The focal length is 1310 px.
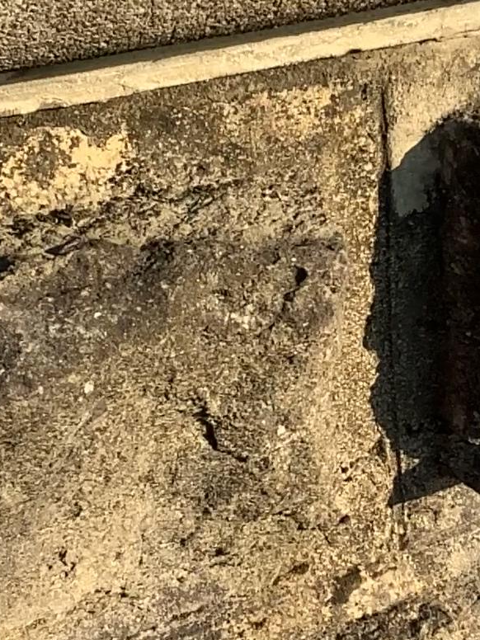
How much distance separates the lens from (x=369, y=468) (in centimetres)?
107

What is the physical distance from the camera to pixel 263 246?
33.3 inches

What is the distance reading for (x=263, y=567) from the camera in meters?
1.05

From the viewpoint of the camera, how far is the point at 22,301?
755mm

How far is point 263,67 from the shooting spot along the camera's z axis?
3.00 feet

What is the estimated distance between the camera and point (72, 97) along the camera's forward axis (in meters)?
0.86

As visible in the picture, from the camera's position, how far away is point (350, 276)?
972 millimetres

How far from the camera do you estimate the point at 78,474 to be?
824 mm

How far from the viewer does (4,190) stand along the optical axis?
86 centimetres
